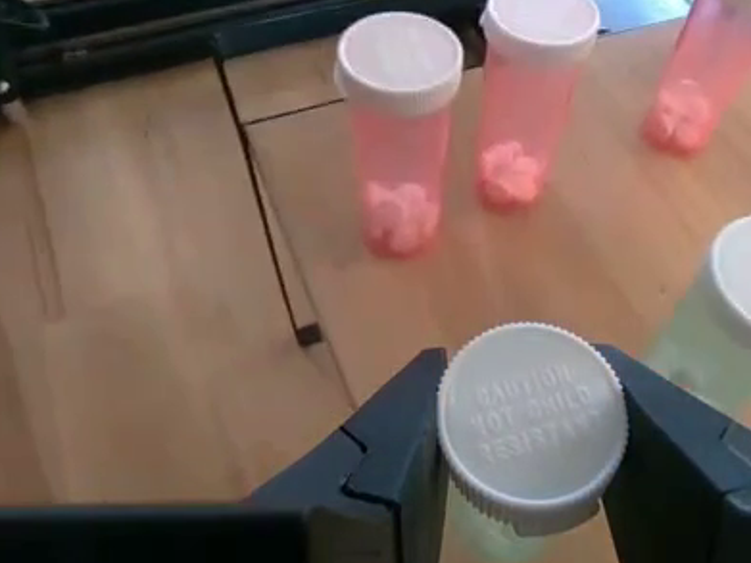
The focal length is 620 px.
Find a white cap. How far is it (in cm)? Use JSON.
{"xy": [531, 389], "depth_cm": 8.8}
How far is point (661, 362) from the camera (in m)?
0.13
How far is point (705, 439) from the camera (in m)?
0.07
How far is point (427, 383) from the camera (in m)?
0.09
